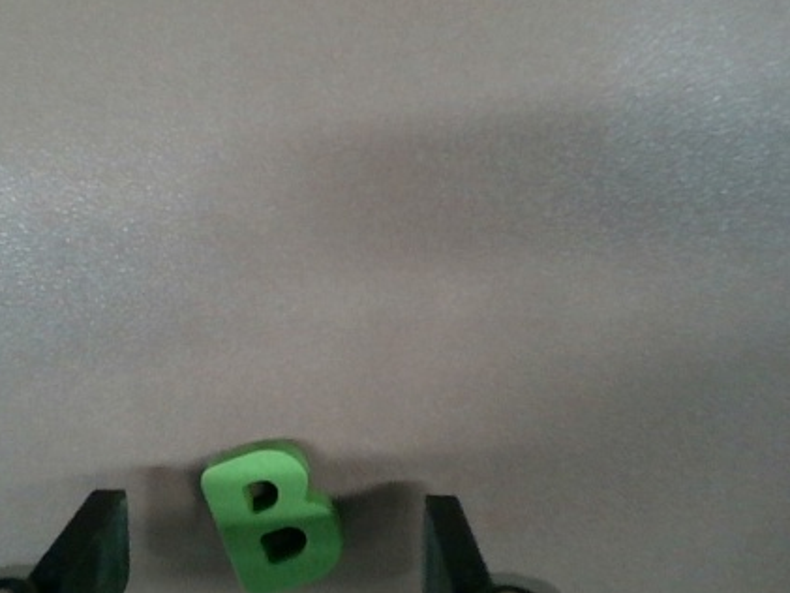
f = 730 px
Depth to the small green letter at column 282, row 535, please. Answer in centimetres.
approximately 16 cm
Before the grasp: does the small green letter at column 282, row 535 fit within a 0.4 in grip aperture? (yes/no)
no
